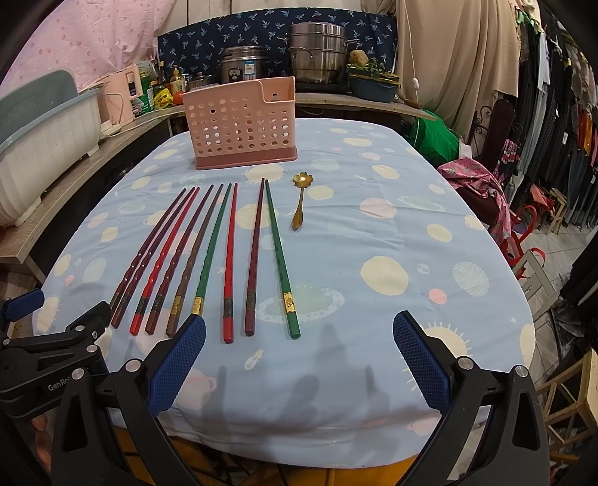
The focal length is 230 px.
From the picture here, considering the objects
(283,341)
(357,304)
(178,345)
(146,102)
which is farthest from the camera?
(146,102)

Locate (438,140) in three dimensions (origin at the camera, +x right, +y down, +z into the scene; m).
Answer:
(0.677, -0.545, 0.892)

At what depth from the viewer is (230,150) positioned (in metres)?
0.354

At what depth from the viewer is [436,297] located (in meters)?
0.190

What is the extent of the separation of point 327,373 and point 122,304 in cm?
20.9

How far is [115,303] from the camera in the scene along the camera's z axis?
0.183m

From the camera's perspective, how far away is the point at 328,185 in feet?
1.045

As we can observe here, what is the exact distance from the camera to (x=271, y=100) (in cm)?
34.7

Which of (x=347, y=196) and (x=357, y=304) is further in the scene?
(x=347, y=196)

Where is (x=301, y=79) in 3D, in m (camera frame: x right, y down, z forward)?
(0.004, -0.793, 0.856)

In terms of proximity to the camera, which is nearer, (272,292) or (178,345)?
(178,345)

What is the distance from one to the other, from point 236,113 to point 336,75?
850mm

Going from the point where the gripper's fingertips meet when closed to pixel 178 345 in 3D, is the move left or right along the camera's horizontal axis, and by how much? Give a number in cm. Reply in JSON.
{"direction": "left", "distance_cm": 5.1}

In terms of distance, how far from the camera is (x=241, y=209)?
28.4cm

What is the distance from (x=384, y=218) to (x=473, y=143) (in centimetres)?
141.9

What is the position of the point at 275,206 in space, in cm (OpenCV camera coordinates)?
(-3.1, -5.6, 28.6)

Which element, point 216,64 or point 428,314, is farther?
point 216,64

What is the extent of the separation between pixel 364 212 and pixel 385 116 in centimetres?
85.3

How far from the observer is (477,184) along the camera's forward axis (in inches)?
33.71

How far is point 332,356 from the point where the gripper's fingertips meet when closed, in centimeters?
5.6

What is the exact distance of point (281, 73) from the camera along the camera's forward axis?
3.582 feet

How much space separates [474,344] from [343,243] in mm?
169

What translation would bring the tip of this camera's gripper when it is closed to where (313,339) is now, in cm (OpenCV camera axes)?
(0.9, 3.1, 3.9)

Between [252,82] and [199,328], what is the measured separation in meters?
0.337

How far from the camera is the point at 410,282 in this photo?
203mm

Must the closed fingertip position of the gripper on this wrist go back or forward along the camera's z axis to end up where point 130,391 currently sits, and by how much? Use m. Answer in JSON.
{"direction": "back", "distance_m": 0.081}

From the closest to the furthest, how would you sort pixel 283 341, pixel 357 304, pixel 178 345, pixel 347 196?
pixel 178 345 → pixel 283 341 → pixel 357 304 → pixel 347 196
